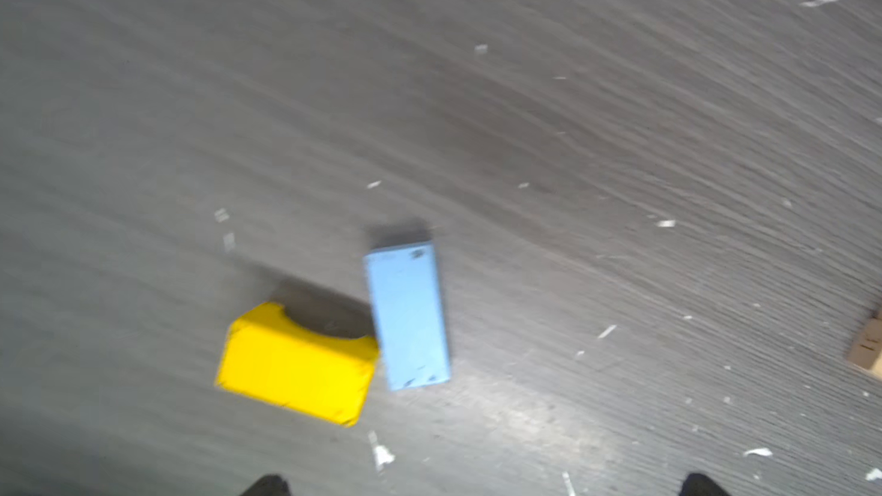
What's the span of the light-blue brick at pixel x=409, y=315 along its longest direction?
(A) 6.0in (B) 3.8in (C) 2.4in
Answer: C
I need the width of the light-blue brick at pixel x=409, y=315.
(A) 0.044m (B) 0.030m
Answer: B
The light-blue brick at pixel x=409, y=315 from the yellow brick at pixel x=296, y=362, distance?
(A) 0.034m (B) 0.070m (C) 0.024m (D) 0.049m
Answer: D
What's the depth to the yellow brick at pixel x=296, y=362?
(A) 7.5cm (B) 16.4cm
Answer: B
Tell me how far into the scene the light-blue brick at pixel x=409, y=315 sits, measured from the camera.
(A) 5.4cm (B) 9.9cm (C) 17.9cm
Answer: C
